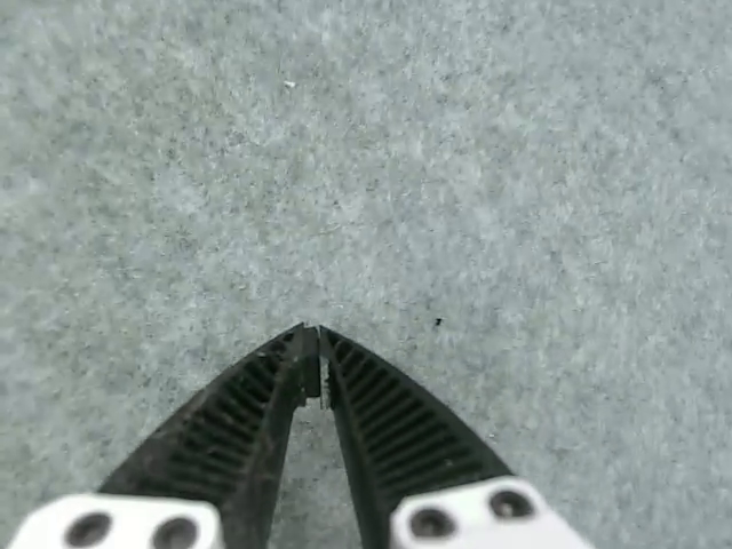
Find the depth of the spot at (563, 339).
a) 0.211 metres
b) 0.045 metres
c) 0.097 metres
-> a) 0.211 metres
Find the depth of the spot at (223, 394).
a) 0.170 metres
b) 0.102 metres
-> b) 0.102 metres
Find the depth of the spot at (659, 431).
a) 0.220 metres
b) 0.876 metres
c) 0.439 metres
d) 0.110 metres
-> a) 0.220 metres
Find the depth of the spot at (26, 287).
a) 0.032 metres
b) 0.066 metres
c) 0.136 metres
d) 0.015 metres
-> c) 0.136 metres
